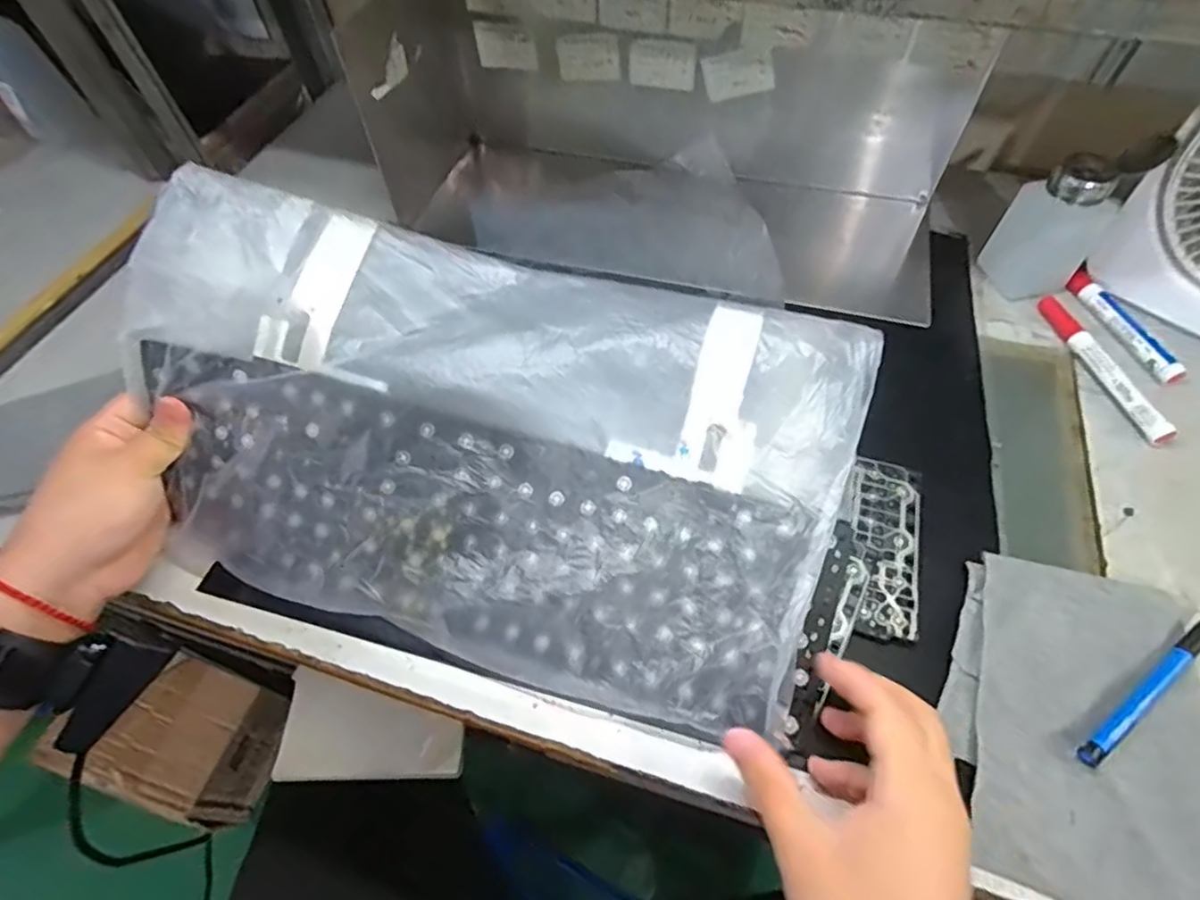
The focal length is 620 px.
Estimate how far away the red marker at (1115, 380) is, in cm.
46.2
